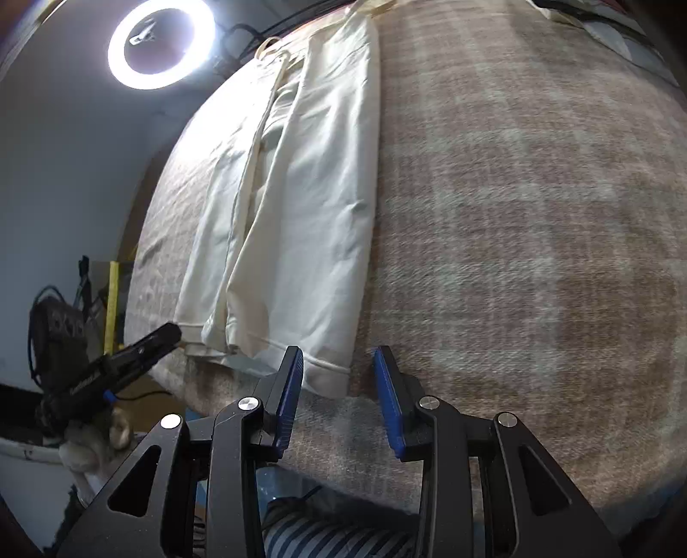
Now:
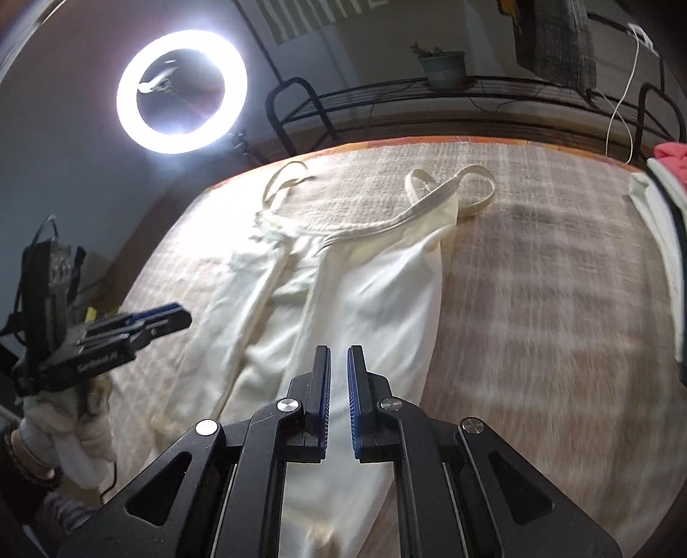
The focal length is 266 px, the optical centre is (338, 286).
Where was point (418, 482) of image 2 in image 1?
on the gripper
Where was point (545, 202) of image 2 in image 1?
out of view
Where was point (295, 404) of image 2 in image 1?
on the gripper
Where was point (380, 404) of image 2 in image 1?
on the gripper
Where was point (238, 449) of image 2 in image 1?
on the gripper
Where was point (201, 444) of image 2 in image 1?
on the gripper
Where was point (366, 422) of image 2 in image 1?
on the gripper
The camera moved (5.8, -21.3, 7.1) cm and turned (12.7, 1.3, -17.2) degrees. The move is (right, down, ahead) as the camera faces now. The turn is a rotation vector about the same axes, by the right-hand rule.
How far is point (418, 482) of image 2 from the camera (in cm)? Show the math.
Same point in image 1: it moves with the camera, so can't triangulate
Depth by eye ≈ 4.7 cm
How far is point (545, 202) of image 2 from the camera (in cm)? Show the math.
Same point in image 1: out of view, so can't triangulate
Depth by eye ≈ 17.6 cm
